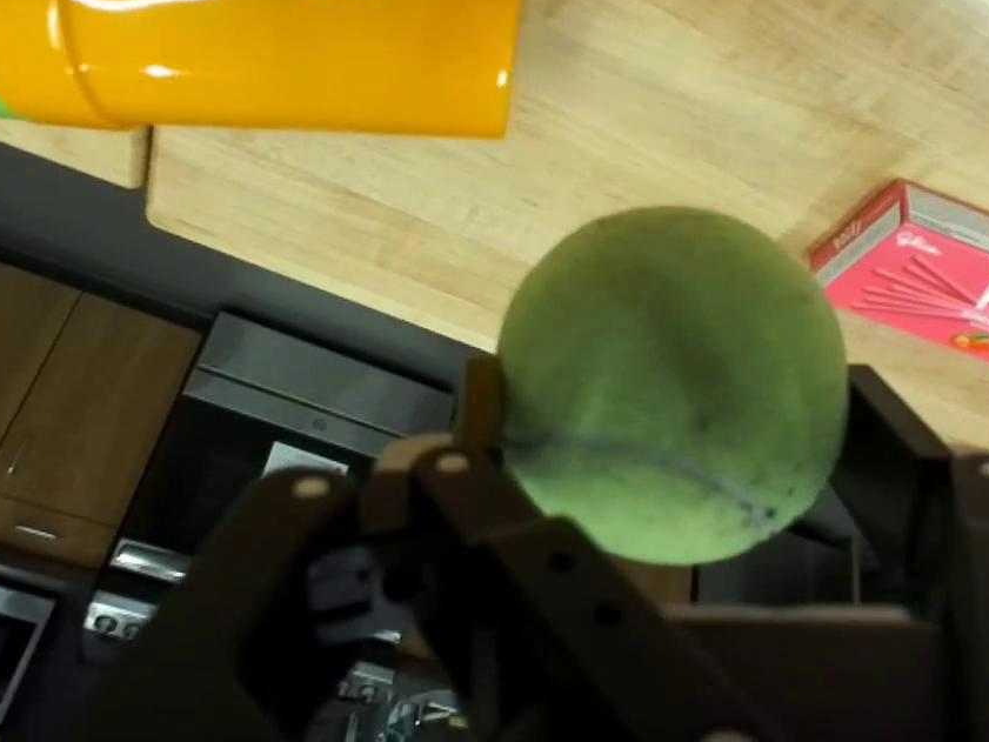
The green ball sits 144 mm from the camera.
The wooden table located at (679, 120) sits 331 mm from the camera.
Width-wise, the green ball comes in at 60 mm.
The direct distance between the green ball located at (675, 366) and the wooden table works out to 208 mm.
